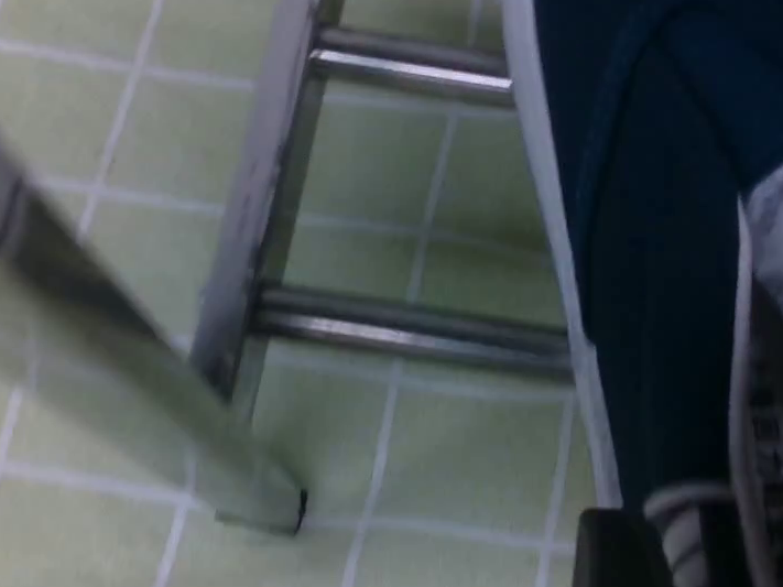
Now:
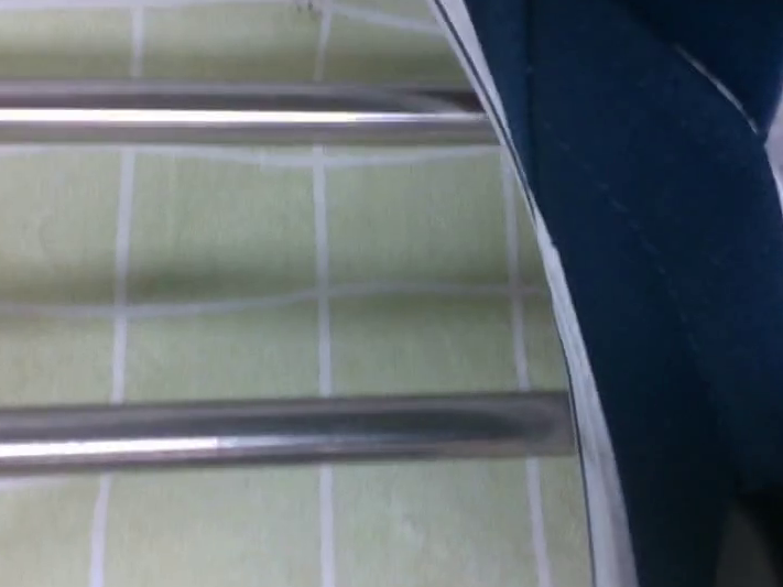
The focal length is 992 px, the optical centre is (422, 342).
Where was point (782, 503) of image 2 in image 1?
on the gripper
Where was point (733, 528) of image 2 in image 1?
on the gripper
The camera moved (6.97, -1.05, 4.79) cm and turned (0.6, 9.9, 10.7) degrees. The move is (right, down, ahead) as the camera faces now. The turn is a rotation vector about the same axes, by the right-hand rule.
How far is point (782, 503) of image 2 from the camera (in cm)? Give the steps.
Match in image 1: it moves with the camera, so can't triangulate
Depth ≈ 11.3 cm
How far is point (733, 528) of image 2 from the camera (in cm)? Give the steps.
Match in image 1: it moves with the camera, so can't triangulate
Depth ≈ 11.2 cm
